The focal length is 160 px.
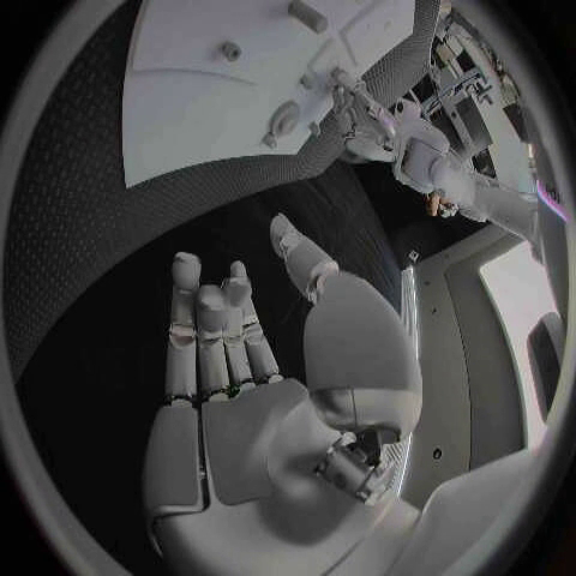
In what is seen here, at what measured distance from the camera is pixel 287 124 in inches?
8.47

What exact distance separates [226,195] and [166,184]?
0.527 feet

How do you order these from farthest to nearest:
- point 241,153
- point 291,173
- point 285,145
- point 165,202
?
1. point 291,173
2. point 285,145
3. point 241,153
4. point 165,202

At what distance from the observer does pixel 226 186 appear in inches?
11.54

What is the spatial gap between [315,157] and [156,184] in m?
0.525

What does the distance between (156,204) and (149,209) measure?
1.2 centimetres

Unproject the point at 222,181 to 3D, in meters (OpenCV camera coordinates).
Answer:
(-0.117, -0.162, 0.269)

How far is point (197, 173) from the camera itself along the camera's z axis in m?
0.202

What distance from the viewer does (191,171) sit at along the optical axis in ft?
0.620

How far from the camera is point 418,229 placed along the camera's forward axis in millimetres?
2663

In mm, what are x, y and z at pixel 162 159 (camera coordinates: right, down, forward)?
(-139, -118, 130)

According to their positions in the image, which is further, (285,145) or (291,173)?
(291,173)

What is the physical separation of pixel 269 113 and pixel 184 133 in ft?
0.444

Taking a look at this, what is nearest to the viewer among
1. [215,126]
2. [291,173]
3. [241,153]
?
[215,126]

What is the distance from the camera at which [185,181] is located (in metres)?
0.195

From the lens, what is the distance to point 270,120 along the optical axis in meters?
0.209

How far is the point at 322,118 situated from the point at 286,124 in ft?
0.516

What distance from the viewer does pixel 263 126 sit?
0.212m

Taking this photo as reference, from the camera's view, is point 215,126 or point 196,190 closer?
point 215,126

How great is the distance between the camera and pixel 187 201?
0.763ft

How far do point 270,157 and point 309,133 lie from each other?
0.114m

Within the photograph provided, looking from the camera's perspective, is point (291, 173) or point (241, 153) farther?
point (291, 173)

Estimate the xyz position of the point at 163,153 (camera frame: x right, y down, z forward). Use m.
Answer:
(-0.135, -0.121, 0.126)
